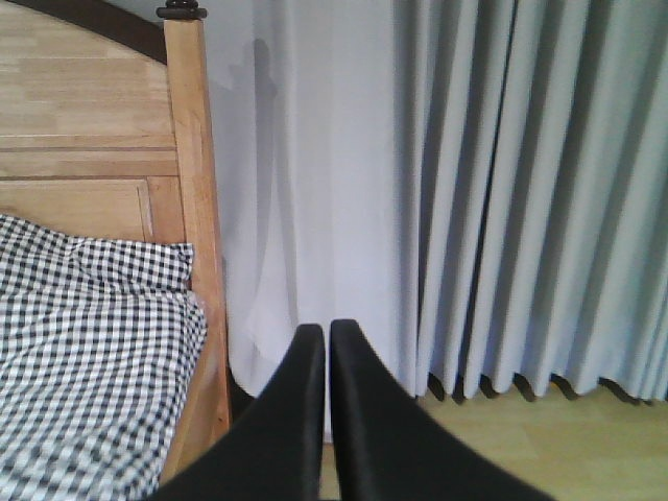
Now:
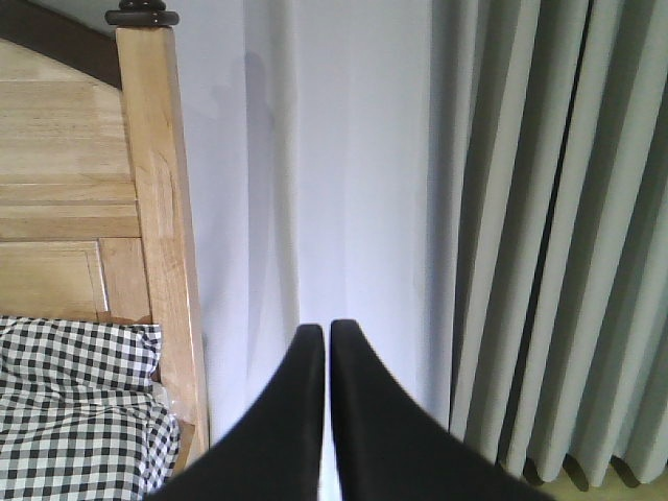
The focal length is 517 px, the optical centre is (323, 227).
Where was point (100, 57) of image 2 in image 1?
[152, 42]
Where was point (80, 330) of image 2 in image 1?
[133, 246]
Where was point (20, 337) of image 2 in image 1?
[89, 250]
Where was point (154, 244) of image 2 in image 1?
[189, 181]
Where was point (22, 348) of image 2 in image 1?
[91, 257]
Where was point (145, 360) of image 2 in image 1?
[181, 270]
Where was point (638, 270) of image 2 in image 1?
[562, 212]
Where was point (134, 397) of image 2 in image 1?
[174, 294]
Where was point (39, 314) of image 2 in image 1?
[101, 236]
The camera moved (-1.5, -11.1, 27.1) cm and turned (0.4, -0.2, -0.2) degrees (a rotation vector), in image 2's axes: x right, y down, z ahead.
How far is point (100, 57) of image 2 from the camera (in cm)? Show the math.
Same point in image 1: (152, 42)
Lens distortion: small
Corrected for the turn = (152, 42) rotated by (-0.4, 0.2, 0.2) degrees = (155, 46)
Parallax in x = 155 − 100 = 55 px
Pixels from centre = 155 − 323 = -168 px
Depth = (focal length × move right − pixels from centre × move ahead) ÷ parallax = (517 × (-1.5) − (-168) × 27.1) ÷ 55 = (-775.5 − (-4552.8)) ÷ 55 = 3777.3 ÷ 55 = 68.7 cm
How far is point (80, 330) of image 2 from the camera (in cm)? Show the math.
Same point in image 1: (133, 246)
Lens distortion: small
Corrected for the turn = (133, 246) rotated by (-0.4, 0.2, 0.2) degrees = (135, 249)
Parallax in y = 249 − 330 = -81 px
Pixels from centre = 249 − 227 = 22 px
Depth = (focal length × move down − pixels from centre × move ahead) ÷ parallax = (517 × (-11.1) − 22 × 27.1) ÷ (-81) = (-5738.7 − 596.2) ÷ (-81) = -6334.9 ÷ (-81) = 78.2 cm
